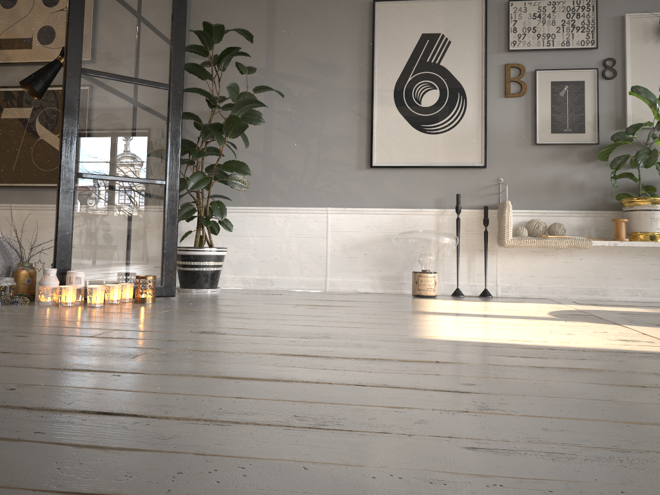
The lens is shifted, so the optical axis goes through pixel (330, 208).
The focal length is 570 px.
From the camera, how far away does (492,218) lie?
3956 millimetres

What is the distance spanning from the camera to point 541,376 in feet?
4.68

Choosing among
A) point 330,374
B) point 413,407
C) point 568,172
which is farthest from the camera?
point 568,172

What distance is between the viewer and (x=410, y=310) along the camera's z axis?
2899mm

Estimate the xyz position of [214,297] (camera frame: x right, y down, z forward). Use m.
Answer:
(-0.69, 0.53, 3.38)

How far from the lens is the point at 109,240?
10.0 feet

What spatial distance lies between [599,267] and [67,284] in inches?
129

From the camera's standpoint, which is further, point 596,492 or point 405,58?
point 405,58

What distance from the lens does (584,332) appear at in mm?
2239

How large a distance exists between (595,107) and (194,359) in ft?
11.1

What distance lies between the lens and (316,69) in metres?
4.22

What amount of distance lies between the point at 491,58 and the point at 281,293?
220cm

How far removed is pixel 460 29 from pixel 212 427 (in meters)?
3.67

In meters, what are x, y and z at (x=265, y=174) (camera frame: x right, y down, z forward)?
(-0.48, -0.25, 4.22)

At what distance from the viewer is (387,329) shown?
2188mm

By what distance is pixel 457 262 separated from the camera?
384 centimetres

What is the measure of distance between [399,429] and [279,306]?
2019 mm

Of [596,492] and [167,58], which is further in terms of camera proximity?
[167,58]

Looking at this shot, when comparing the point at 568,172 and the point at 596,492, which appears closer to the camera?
the point at 596,492

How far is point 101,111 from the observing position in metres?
3.07

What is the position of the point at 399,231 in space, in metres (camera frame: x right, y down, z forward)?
(0.49, 0.16, 4.04)

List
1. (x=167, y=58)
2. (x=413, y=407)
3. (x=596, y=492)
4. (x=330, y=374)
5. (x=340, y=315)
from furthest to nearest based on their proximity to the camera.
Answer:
(x=167, y=58) > (x=340, y=315) > (x=330, y=374) > (x=413, y=407) > (x=596, y=492)

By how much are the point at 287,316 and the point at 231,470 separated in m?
1.75
